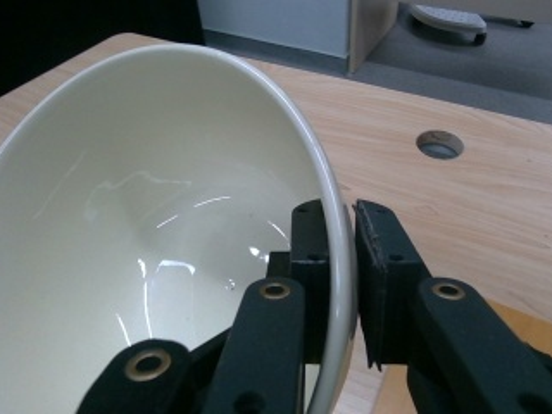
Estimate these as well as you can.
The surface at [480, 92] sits 1.429 m from the camera.
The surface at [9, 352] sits 0.131 m from the camera.
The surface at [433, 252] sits 0.298 m from the camera.
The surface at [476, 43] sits 1.689 m from the camera.
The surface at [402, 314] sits 0.071 m from the camera.
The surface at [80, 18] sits 1.410 m from the camera.
